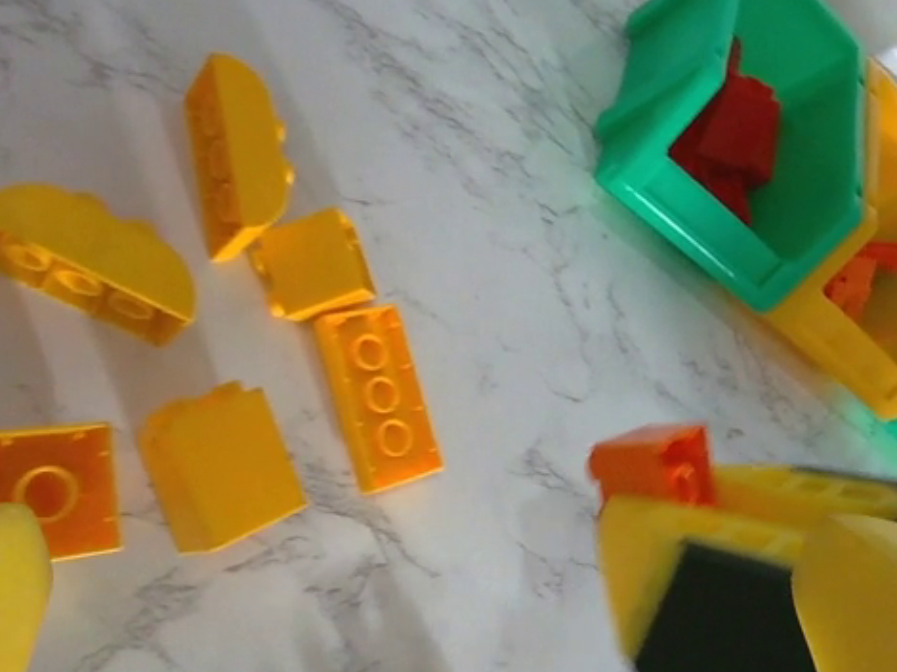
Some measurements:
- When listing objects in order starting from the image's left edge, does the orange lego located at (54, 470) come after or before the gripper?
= before
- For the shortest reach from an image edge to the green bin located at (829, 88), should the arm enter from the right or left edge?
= right
